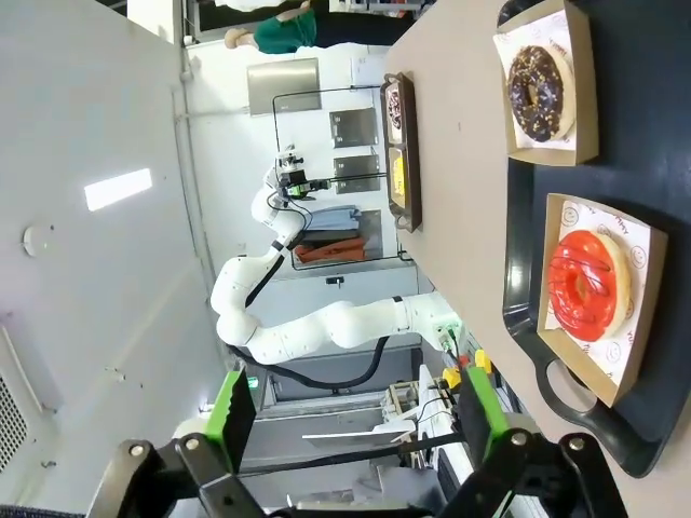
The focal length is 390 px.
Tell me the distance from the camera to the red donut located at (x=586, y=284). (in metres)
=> 0.27
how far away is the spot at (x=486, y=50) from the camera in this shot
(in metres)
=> 0.45
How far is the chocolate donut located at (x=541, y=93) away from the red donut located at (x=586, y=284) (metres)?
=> 0.17
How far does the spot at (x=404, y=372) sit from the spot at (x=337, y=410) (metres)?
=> 1.00
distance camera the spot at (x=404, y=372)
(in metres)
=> 4.73
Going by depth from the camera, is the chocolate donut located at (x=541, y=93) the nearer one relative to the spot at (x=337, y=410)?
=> yes
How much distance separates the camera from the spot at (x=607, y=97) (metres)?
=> 0.25
